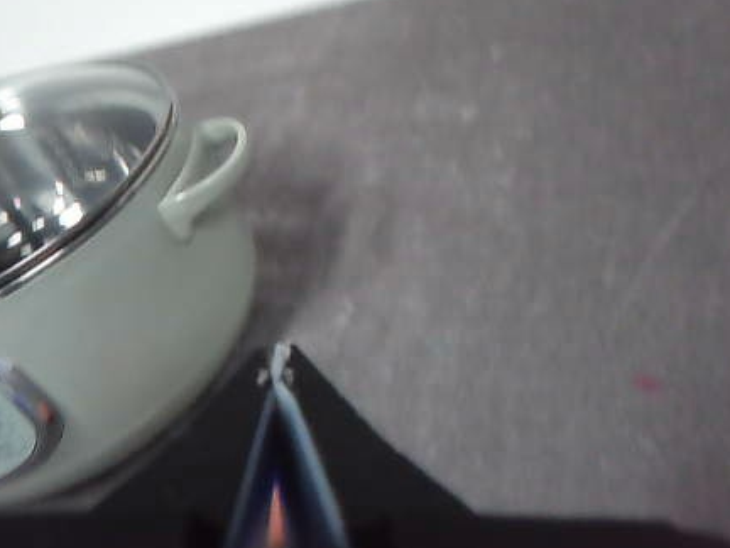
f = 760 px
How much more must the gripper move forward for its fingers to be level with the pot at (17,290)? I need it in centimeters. 17.1 centimeters
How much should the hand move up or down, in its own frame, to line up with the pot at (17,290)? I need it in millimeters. down by 70 millimeters
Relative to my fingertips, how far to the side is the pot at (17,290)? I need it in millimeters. left by 107 millimeters
